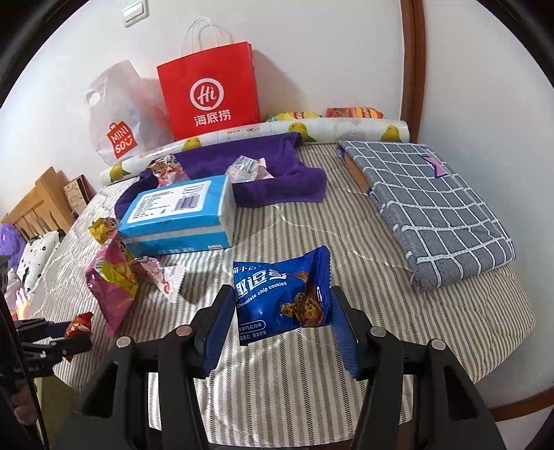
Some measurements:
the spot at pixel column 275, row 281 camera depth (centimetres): 11.3
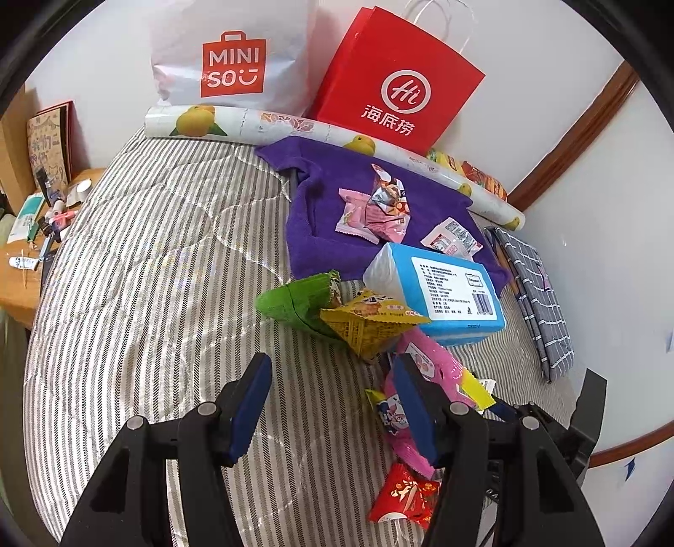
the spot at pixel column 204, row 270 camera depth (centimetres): 20.6
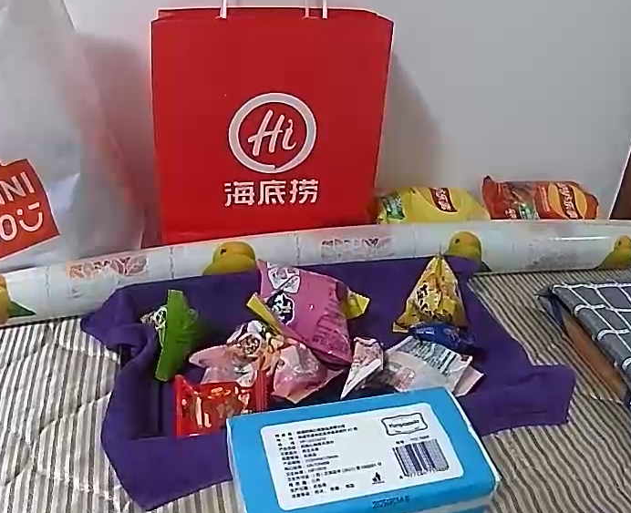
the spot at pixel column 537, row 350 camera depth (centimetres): 51.9
